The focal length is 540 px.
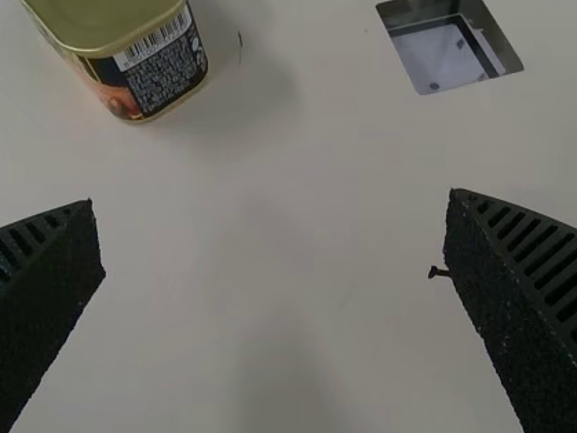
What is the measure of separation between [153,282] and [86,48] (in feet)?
0.302

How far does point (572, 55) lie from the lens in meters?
0.244

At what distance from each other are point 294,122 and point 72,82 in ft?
0.360

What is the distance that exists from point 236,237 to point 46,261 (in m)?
0.120

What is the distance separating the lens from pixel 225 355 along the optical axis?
0.198m

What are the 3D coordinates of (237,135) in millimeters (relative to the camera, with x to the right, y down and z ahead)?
(-22, -36, 239)

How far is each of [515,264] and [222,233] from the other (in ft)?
0.475

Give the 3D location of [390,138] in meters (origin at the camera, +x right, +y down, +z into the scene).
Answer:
(0.044, -0.034, 0.232)

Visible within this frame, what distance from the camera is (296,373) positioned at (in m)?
0.193

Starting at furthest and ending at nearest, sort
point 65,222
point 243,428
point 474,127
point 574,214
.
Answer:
point 474,127 > point 574,214 > point 243,428 > point 65,222

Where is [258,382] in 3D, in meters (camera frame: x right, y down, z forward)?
(-0.011, 0.058, 0.193)

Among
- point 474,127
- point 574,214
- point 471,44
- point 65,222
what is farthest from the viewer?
point 471,44

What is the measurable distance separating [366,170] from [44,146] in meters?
0.143

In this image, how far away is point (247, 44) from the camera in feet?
0.862

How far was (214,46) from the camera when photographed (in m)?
0.264

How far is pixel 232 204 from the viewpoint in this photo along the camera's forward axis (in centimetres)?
22.5

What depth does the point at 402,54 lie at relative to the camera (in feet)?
0.834

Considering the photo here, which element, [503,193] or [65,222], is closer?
[65,222]

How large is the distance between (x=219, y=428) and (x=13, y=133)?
163 millimetres

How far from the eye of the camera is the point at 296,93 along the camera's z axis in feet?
0.809

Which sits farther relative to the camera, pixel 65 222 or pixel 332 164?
pixel 332 164

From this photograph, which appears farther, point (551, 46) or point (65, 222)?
point (551, 46)

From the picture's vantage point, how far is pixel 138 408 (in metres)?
0.193
